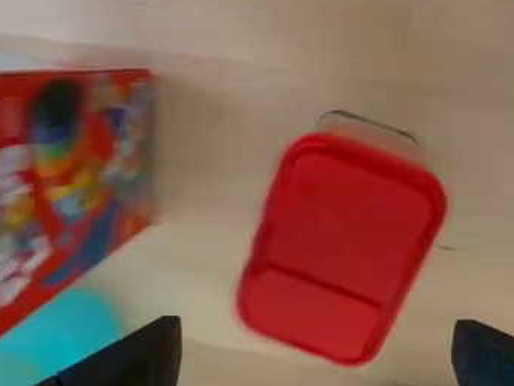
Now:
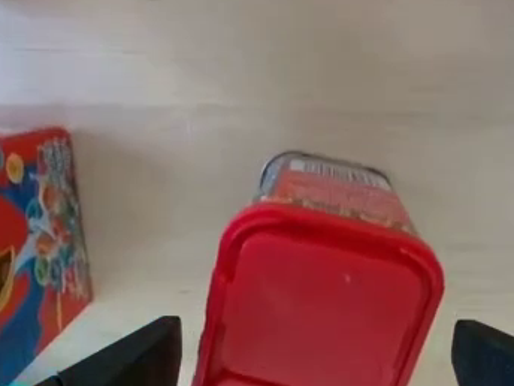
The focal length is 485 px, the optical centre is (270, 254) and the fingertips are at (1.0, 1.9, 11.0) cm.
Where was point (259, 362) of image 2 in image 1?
[298, 257]
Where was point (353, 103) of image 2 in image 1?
[396, 75]
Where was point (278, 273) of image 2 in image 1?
[322, 185]
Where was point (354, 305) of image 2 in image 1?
[377, 219]
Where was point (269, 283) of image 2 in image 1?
[314, 194]
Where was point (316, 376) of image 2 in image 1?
[340, 272]
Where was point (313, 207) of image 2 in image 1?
[355, 138]
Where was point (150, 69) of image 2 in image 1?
[226, 28]
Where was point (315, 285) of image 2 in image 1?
[350, 199]
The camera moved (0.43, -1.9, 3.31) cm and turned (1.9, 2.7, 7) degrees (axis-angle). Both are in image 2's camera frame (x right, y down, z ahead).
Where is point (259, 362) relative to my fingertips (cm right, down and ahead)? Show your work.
Match in image 1: (298, 257)
Lens distortion: small
Corrected for the turn = (298, 257) rotated by (-1.9, -2.7, -7) degrees = (276, 271)
Disparity in y = 271 − 362 = -91 px
Pixels from centre = 271 − 254 = 17 px
Depth = (focal length × move down − pixels from centre × move ahead) / disparity = (485 × (-1.9) − 17 × 3.31) / (-91) = (-921.5 − 56.27) / (-91) = -977.77 / (-91) = 10.7 cm
Right of the camera = (x − centre x) × depth / focal length = (259 − 270) × 10.7 / 485 = -0.2 cm
Down from the camera = (y − centre y) × depth / focal length = (362 − 254) × 10.7 / 485 = 2.4 cm
Offset = (right, down, depth) − fingertips = (-0.2, 2.4, 10.7) − (1.0, 1.9, 11.0) = (-1.2, 0.5, -0.3) cm
Is that point where the fingertips would close? yes
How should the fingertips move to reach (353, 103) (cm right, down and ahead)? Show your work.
Match in image 1: (396, 75)
Lens distortion: small, but there's too little parallax to triangulate reliably
Depth ≈ 16.2 cm
Right of the camera = (x − centre x) × depth / focal length = (353 − 270) × 16.2 / 485 = 2.8 cm
Down from the camera = (y − centre y) × depth / focal length = (103 − 254) × 16.2 / 485 = -5.0 cm
Offset = (right, down, depth) − fingertips = (2.8, -5.0, 16.2) − (1.0, 1.9, 11.0) = (1.8, -6.9, 5.2) cm
Is that point where the fingertips would close? no
